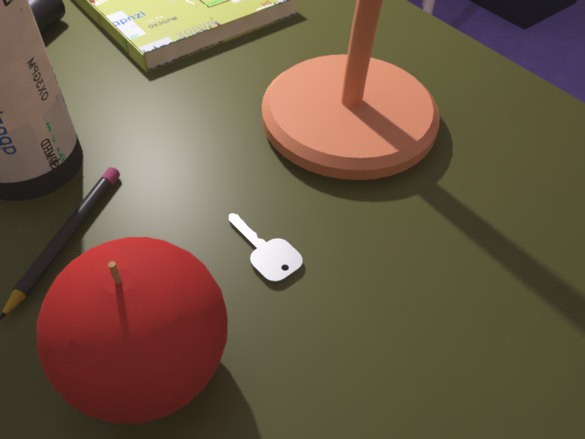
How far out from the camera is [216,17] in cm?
40.9

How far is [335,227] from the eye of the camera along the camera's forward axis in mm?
300

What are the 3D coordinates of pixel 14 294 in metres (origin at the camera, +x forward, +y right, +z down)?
(0.259, -0.133, 0.036)

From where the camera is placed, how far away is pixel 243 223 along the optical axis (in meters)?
0.30

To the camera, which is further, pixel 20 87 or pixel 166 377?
pixel 20 87

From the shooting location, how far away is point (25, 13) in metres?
0.25

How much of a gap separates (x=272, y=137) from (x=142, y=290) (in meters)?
0.16

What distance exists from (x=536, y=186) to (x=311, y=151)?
137mm

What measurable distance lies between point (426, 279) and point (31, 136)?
0.715ft

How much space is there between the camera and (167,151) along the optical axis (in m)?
0.34

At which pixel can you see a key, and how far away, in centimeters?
(270, 254), 28.3 centimeters

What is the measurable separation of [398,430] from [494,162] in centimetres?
18.4

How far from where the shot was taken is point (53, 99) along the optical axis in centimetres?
28.5

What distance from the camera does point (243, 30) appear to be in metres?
0.42

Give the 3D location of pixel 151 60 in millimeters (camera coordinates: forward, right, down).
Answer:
(386, -101, -114)

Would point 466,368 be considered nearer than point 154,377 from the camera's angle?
No

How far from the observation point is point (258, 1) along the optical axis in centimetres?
42.5

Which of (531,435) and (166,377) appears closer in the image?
(166,377)
